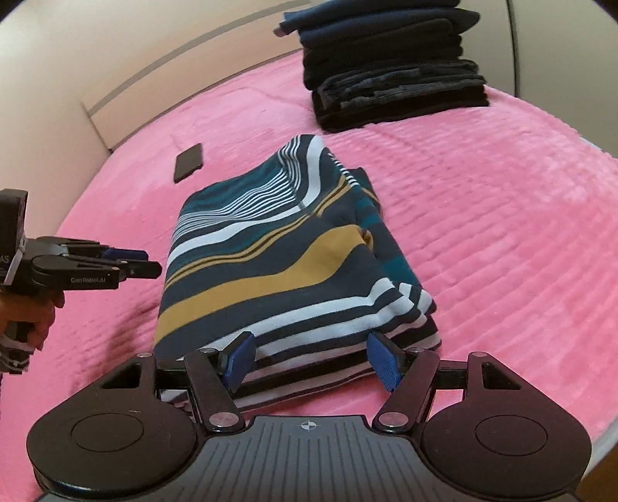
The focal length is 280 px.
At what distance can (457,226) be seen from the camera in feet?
0.861

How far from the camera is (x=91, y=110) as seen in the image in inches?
50.21

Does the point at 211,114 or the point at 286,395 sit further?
the point at 211,114

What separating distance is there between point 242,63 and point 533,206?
1.776 metres

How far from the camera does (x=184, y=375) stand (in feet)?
0.270

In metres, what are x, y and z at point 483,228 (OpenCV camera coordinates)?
(0.180, -0.038, 0.249)

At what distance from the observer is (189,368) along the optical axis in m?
0.081

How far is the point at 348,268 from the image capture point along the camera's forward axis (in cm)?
19.5

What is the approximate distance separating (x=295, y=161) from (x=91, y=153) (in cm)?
168.0

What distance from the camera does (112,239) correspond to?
1.807ft

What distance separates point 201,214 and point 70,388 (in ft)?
1.124

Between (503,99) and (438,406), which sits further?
(503,99)

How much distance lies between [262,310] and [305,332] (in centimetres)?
3.7

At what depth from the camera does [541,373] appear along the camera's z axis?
0.486 ft

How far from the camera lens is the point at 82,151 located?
1210 mm

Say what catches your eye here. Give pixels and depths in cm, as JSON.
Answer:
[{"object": "garment", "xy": [270, 270], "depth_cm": 23.1}]

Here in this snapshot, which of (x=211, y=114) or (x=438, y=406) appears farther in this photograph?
(x=211, y=114)

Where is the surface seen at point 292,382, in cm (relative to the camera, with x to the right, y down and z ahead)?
(-0.8, 8.1, 19.0)
